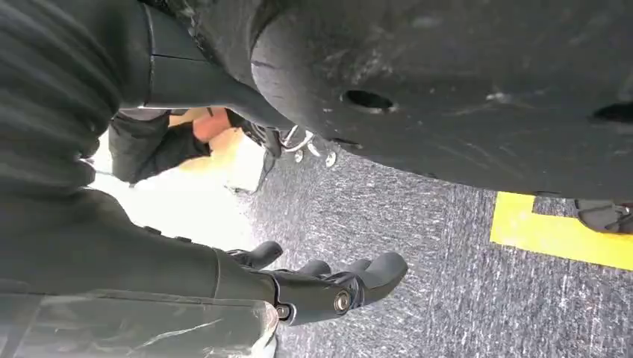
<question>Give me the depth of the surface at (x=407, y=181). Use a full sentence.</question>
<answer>The picture puts the surface at (x=407, y=181) at a depth of 67.4cm.</answer>
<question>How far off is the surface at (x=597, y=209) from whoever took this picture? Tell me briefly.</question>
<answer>The depth of the surface at (x=597, y=209) is 39.6cm.</answer>
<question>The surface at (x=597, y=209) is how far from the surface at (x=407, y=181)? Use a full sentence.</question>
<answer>The Euclidean distance from the surface at (x=407, y=181) to the surface at (x=597, y=209) measures 32.2cm.</answer>
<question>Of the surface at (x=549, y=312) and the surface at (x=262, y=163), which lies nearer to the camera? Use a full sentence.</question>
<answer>Checking the surface at (x=549, y=312) against the surface at (x=262, y=163), the one with less depth is the surface at (x=549, y=312).</answer>
